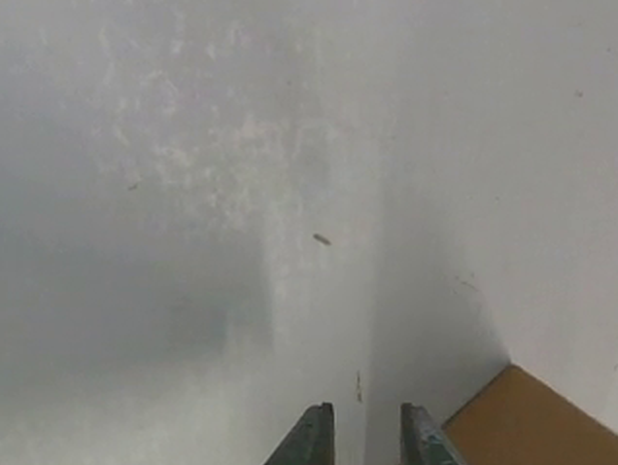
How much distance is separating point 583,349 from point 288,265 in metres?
0.12

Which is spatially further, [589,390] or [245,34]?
[589,390]

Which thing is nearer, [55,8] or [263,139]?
[55,8]

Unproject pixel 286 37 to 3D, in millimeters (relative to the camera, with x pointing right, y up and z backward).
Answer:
(-4, 34, -140)

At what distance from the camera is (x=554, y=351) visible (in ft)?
0.75

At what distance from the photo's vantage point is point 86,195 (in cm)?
13.1

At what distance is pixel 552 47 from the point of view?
176 millimetres

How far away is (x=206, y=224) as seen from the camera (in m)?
0.14

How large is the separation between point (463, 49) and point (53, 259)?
0.302 feet

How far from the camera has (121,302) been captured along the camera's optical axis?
0.465 feet

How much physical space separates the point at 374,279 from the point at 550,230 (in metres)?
0.06

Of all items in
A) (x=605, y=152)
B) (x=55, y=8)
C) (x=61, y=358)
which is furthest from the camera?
(x=605, y=152)

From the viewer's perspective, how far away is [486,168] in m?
0.18

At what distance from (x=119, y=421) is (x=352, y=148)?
72 mm

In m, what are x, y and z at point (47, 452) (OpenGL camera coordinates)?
(-0.050, -0.042, -0.145)

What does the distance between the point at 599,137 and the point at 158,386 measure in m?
0.13

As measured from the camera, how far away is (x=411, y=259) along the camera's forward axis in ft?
0.58

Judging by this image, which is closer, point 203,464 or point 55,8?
point 55,8

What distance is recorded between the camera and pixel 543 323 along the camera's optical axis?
0.715 feet

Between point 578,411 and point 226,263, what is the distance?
108 mm

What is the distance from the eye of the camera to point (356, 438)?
19.3 centimetres

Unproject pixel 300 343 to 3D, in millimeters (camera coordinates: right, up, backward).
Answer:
(-2, -25, -169)

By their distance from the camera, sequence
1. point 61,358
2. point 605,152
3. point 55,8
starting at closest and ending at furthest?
point 55,8 → point 61,358 → point 605,152
